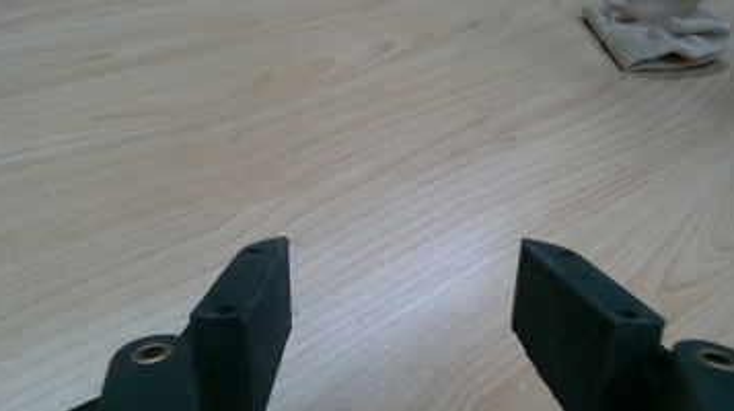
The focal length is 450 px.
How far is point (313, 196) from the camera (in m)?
0.207
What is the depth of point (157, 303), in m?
0.165
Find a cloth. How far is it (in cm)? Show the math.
Pixel: (658, 31)
Edge pixels: (597, 35), (730, 35)
Apparent size = 730 - 597 = 133 px
True size: about 10.3 cm
Depth = focal length * true size / apparent size = 450 * 10.3 / 133 = 34.8 cm
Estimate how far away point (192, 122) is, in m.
0.232
